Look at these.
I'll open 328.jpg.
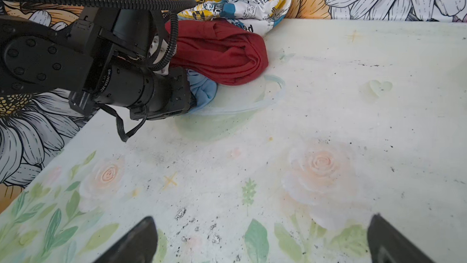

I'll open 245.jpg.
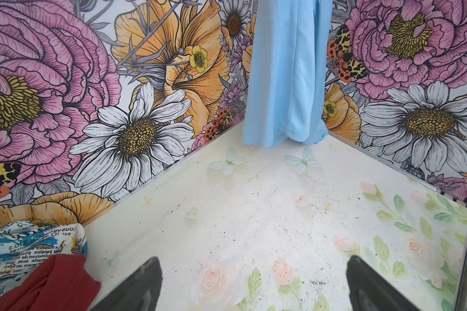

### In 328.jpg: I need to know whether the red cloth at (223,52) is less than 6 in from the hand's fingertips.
No.

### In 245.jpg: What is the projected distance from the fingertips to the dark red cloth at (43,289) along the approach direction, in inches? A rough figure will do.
Roughly 5 in.

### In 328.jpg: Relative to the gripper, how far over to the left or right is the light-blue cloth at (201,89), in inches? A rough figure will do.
Left 5 in.

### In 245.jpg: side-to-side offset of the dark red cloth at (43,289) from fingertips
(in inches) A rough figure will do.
Left 13 in.

